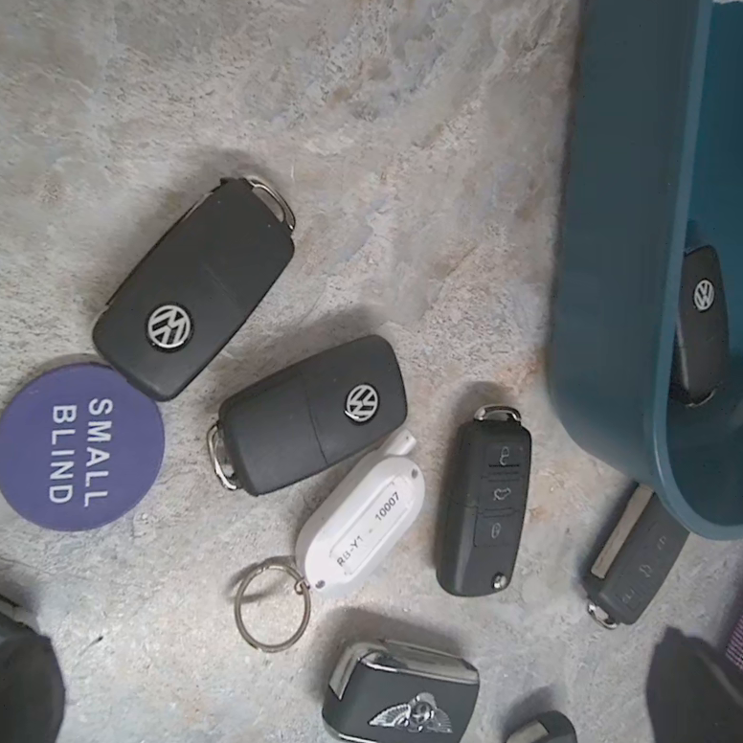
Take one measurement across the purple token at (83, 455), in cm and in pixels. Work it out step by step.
Actual span ≈ 4.6 cm
Edge pixels: (13, 399), (140, 500)
Span in pixels = √((140 - 13)² + (500 - 399)²) = 162 px
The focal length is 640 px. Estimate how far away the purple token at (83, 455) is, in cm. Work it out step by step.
Depth = focal length × actual span / span in pixels = 640 × 4.6 / 162 = 18.2 cm
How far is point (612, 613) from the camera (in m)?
0.285
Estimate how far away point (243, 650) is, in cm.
22.1
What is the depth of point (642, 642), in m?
0.314
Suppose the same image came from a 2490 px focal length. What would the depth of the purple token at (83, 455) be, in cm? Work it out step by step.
Depth = focal length × actual span / span in pixels = 2490 × 4.6 / 162 = 70.7 cm
